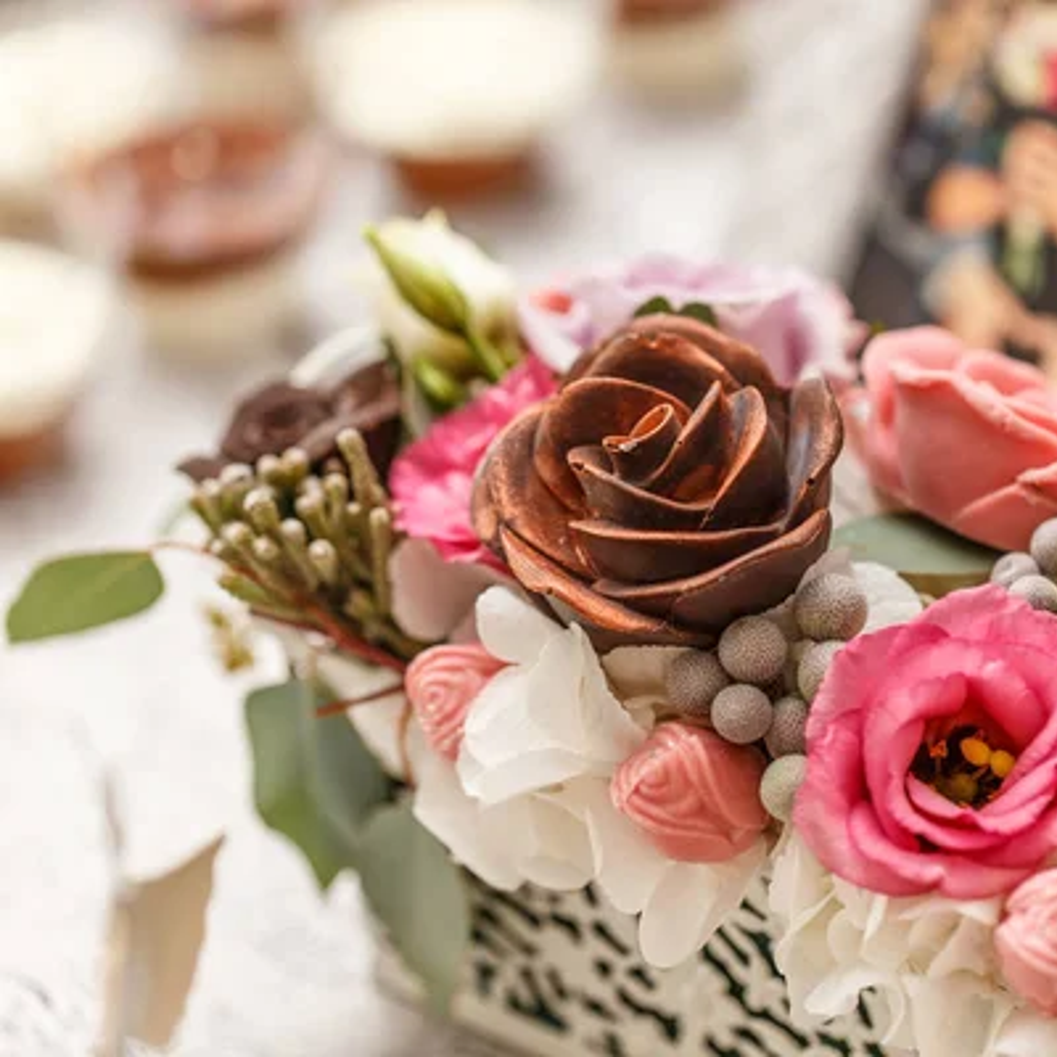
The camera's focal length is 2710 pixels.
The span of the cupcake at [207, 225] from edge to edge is 6 centimetres.
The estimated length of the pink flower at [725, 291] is 6 centimetres.
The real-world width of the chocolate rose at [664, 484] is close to 6 centimetres.
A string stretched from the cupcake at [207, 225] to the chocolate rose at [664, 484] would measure 36 centimetres.
